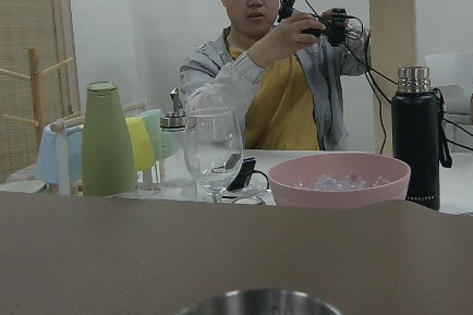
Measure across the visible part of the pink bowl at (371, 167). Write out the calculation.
True span ≈ 19.0 cm
Edges: (270, 180), (408, 180)
Apparent span = 408 - 270 = 138 px
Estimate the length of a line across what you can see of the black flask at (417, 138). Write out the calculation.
True span ≈ 6.7 cm
Edges: (393, 138), (437, 138)
Apparent span = 437 - 393 = 44 px
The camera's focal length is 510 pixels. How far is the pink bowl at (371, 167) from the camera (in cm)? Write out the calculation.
Distance = focal length × true span / apparent span = 510 × 19.0 / 138 = 70.2 cm
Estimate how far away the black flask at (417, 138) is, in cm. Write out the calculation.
Distance = focal length × true span / apparent span = 510 × 6.7 / 44 = 77.7 cm
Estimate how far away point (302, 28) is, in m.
1.10
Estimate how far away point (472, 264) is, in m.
0.39
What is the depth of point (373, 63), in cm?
110.6
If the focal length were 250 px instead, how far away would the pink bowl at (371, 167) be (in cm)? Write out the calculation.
Distance = focal length × true span / apparent span = 250 × 19.0 / 138 = 34.4 cm
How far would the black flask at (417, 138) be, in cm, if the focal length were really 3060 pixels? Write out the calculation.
Distance = focal length × true span / apparent span = 3060 × 6.7 / 44 = 466.0 cm
